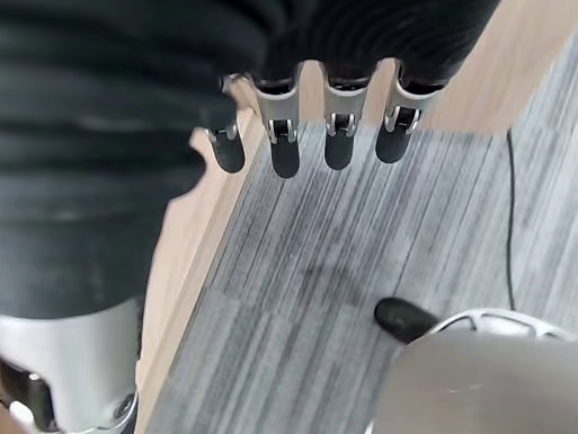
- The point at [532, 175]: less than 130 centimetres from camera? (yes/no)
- Yes.
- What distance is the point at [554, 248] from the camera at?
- Around 56.9 centimetres.
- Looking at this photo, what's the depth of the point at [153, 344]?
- Around 59.0 centimetres.
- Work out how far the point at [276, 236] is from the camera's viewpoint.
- Around 65.3 centimetres.
